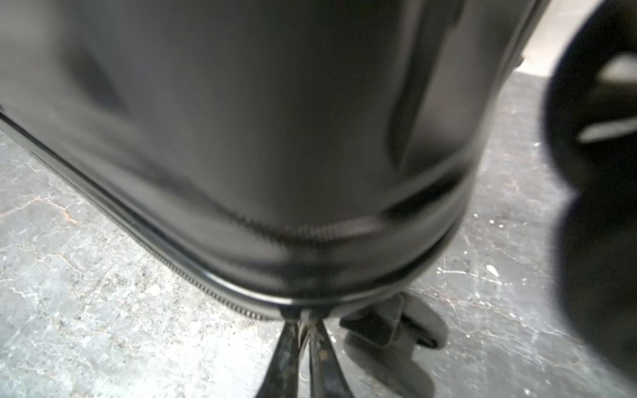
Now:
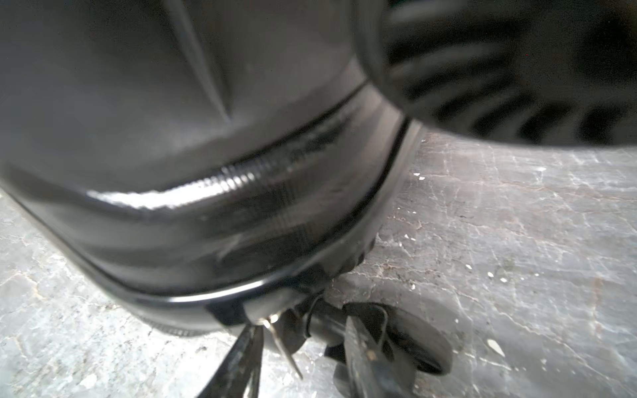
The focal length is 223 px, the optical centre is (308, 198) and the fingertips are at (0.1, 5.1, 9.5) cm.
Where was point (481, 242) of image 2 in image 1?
[485, 198]
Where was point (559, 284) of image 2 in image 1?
[540, 230]
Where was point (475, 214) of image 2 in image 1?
[482, 176]
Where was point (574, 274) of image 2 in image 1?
[550, 225]
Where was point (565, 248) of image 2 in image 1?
[547, 206]
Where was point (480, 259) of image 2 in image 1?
[484, 210]
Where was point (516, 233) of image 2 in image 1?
[512, 193]
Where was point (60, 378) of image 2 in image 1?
[123, 287]
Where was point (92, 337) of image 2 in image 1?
[144, 257]
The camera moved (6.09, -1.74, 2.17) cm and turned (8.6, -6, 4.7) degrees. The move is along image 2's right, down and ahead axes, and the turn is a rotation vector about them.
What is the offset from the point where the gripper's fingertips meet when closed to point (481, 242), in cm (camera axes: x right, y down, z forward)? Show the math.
Match in image 1: (485, 198)
Lens distortion: small
Corrected for the turn = (485, 198) rotated by (-8.6, 6, -4.7) degrees = (529, 216)
Disparity in x = 529 − 481 = 48 px
Pixels from centre = 529 − 308 = 221 px
Depth = (focal length × move right − pixels from centre × move ahead) / disparity = (223 × 6.09 − 221 × 2.17) / 48 = (1358.07 − 479.57) / 48 = 878.5 / 48 = 18.3 cm
Right of the camera ≈ 14.2 cm
Down from the camera ≈ 3.4 cm
Offset = (right, down, depth) − fingertips = (14.2, 3.4, 18.3) − (0.1, 5.1, 9.5) = (14.1, -1.7, 8.8) cm
Between the fingers? no
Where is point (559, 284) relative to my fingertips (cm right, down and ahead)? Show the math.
Match in image 1: (540, 230)
Lens distortion: small
Corrected for the turn = (540, 230) rotated by (-8.6, 6, -4.7) degrees = (607, 248)
Disparity in x = 607 − 559 = 48 px
Pixels from centre = 607 − 308 = 299 px
Depth = (focal length × move right − pixels from centre × move ahead) / disparity = (223 × 6.09 − 299 × 2.17) / 48 = (1358.07 − 648.83) / 48 = 709.24 / 48 = 14.8 cm
Right of the camera ≈ 16.7 cm
Down from the camera ≈ 5.3 cm
Offset = (right, down, depth) − fingertips = (16.7, 5.3, 14.8) − (0.1, 5.1, 9.5) = (16.6, 0.2, 5.3) cm
Between the fingers? no
